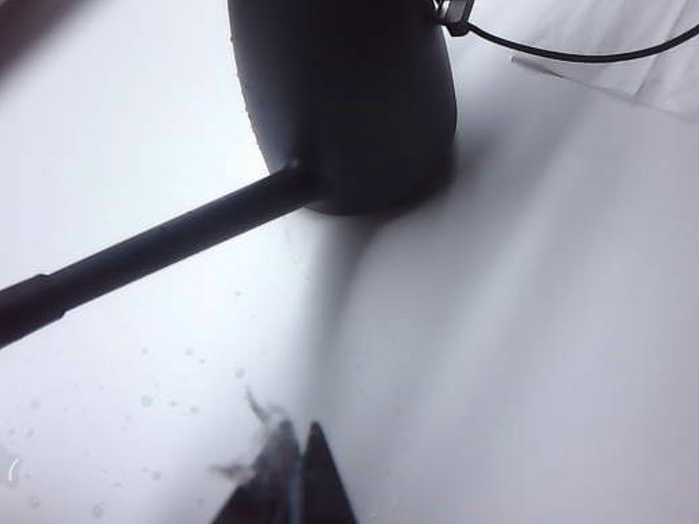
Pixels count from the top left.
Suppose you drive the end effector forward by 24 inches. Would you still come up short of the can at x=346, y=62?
no
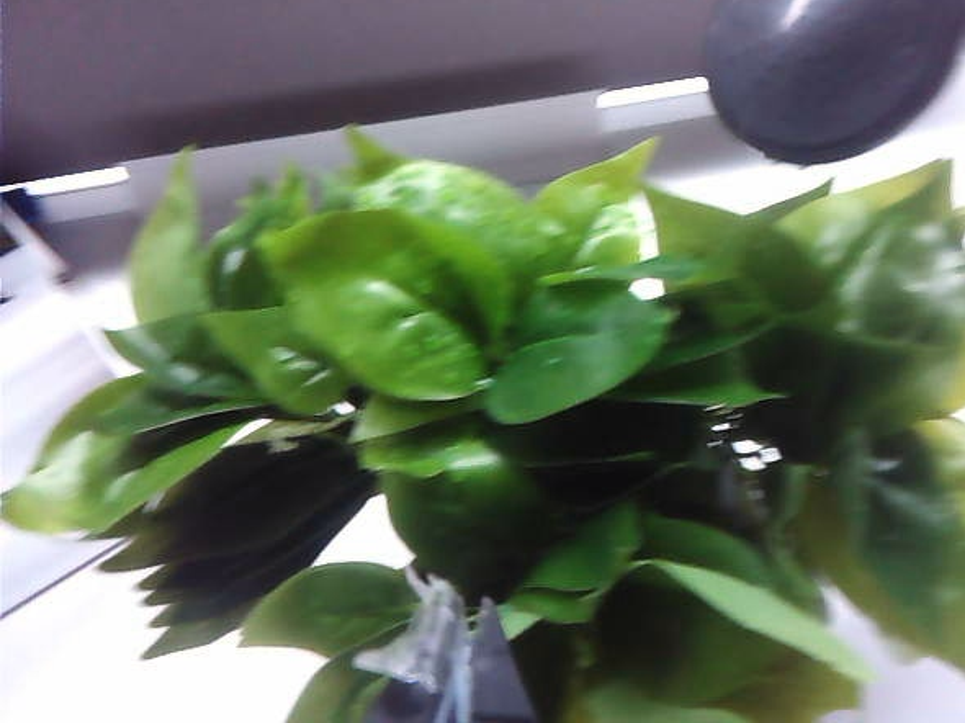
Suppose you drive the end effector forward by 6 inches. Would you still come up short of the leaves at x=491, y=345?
no
